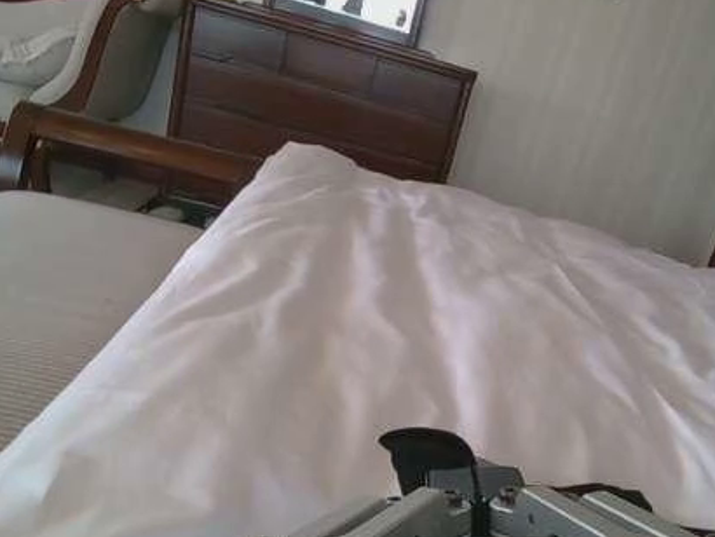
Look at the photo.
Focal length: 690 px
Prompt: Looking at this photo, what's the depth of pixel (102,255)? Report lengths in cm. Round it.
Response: 112 cm

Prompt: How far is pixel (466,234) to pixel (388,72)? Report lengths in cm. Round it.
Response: 188 cm

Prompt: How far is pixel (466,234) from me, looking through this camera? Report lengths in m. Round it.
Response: 1.06 m

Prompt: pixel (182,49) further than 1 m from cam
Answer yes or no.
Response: yes

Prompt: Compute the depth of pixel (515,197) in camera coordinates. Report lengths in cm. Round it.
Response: 343 cm

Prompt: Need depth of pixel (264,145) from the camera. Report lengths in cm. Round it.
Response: 289 cm

